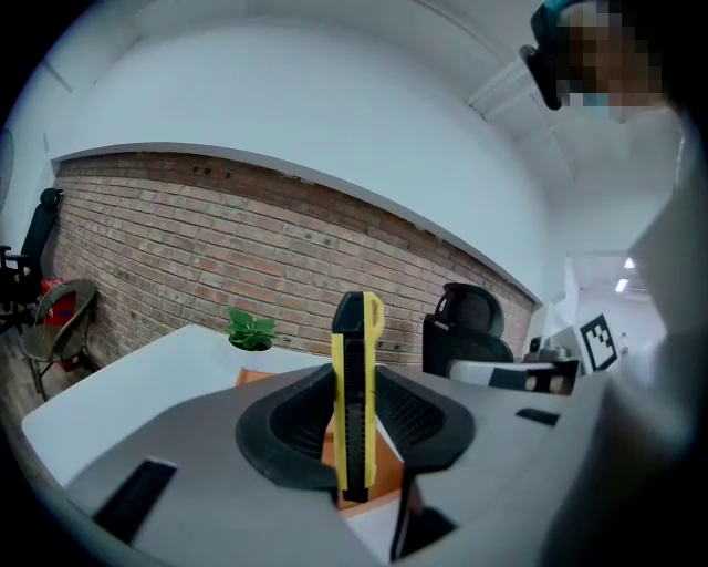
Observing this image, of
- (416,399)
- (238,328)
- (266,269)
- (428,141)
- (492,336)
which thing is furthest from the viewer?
(428,141)

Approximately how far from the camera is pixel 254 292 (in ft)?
2.117

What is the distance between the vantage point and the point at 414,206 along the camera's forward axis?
703 mm

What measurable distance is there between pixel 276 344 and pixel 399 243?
0.777 metres

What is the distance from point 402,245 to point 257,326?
74.3 centimetres

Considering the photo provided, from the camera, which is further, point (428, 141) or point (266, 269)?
point (428, 141)

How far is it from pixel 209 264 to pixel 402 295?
0.924m

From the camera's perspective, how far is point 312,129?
544mm

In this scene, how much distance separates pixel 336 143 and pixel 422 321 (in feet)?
3.246

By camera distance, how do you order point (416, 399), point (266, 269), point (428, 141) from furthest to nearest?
point (428, 141) > point (266, 269) > point (416, 399)

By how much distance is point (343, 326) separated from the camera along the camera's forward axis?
104 mm

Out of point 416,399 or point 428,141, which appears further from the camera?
point 428,141

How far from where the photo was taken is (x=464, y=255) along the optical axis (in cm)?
99.6

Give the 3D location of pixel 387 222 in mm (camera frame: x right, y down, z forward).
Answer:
(165, -307, 811)

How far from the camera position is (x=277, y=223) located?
0.659 m

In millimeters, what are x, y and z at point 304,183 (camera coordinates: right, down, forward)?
(-230, -453, 680)

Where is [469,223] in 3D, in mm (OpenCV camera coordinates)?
(660, -343, 825)

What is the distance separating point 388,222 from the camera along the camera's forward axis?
2.670ft

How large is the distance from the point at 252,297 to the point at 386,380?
0.715 meters

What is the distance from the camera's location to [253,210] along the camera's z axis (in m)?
0.626

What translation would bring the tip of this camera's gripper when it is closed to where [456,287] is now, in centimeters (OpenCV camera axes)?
(36.7, -3.5, 45.5)

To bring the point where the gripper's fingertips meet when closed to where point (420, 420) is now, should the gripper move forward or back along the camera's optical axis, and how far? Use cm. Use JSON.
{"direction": "back", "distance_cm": 5.1}

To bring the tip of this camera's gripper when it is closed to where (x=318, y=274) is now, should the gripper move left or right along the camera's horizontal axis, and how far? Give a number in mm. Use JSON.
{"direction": "left", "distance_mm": 171}

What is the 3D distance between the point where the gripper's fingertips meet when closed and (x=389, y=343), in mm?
812

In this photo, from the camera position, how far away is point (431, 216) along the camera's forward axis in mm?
736

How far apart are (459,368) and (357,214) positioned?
2.471 feet

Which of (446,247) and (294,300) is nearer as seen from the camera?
(294,300)
